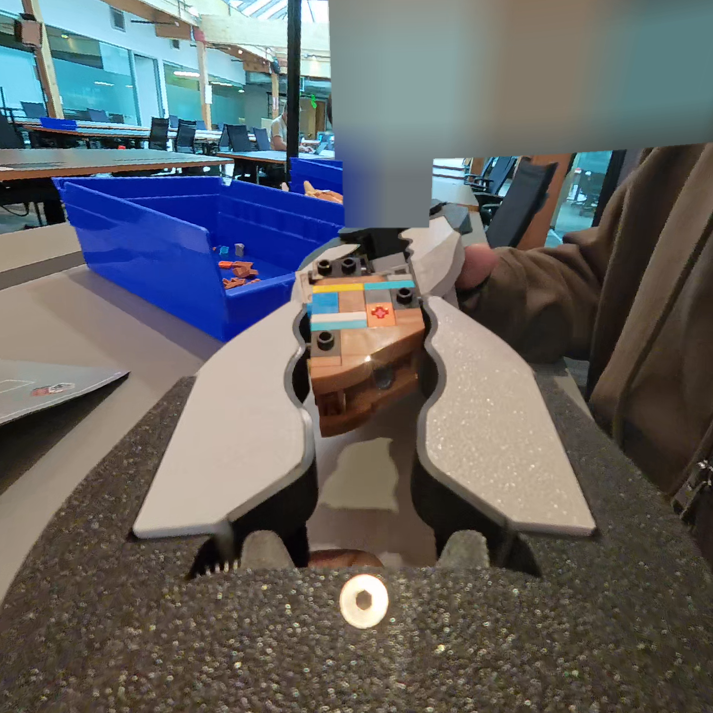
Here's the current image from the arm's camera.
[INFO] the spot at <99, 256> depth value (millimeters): 439
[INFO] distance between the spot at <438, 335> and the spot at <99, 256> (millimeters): 464
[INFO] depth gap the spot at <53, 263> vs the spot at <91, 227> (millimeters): 67
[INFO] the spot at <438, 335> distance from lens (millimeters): 106
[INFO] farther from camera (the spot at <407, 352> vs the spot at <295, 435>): spot at <407, 352>
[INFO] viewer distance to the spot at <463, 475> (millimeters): 71
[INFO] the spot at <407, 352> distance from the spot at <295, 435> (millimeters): 46
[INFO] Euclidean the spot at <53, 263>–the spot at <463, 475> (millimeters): 584
